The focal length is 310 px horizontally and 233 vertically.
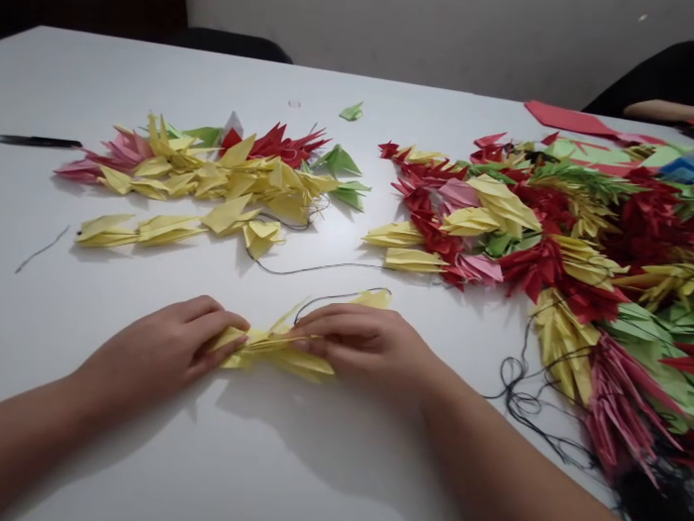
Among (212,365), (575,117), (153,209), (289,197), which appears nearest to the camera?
(212,365)

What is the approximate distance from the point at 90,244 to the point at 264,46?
1.075 metres

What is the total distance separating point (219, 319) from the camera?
217 mm

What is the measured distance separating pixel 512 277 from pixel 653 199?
0.247m

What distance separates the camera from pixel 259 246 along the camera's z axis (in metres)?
0.324

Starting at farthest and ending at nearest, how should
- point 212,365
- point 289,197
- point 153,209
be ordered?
1. point 289,197
2. point 153,209
3. point 212,365

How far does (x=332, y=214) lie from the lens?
15.98 inches

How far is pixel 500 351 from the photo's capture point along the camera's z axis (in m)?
0.333

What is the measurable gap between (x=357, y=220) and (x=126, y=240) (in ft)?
0.885

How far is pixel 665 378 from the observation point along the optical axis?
32.5 cm

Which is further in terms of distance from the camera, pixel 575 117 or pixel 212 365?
pixel 575 117

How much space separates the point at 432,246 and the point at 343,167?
0.213 m

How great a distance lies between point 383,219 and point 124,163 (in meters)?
0.347

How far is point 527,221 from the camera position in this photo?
1.378 ft

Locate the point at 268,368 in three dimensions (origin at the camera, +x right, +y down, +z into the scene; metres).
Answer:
(-0.064, 0.116, 0.247)

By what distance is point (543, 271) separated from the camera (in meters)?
0.378

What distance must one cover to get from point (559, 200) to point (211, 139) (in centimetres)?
50.4

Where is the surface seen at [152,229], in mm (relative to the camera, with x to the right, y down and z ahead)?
(-207, -44, 302)

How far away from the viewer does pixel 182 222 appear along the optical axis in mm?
312

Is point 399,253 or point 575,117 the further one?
point 575,117

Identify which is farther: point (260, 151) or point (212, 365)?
point (260, 151)

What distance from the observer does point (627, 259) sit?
0.482m

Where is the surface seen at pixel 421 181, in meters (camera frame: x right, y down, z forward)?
(0.103, -0.149, 0.468)
